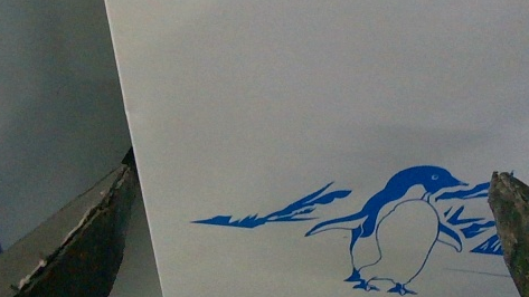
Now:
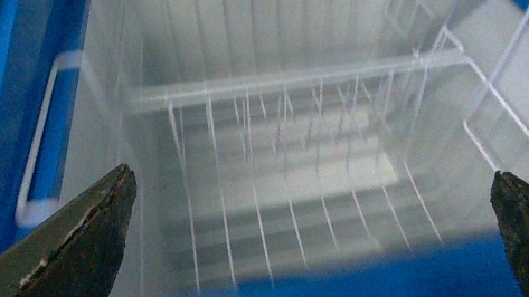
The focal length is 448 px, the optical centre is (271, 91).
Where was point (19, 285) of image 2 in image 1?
on the gripper
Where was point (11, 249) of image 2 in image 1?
on the gripper
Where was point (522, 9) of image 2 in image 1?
out of view
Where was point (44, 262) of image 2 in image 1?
on the gripper
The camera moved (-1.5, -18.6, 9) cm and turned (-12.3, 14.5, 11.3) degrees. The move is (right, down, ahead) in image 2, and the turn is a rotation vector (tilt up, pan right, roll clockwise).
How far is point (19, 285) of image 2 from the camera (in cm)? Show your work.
Same point in image 1: it moves with the camera, so can't triangulate
Estimated depth ≈ 6.3 cm
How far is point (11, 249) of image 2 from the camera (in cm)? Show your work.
Same point in image 1: it moves with the camera, so can't triangulate
Estimated depth ≈ 7.1 cm
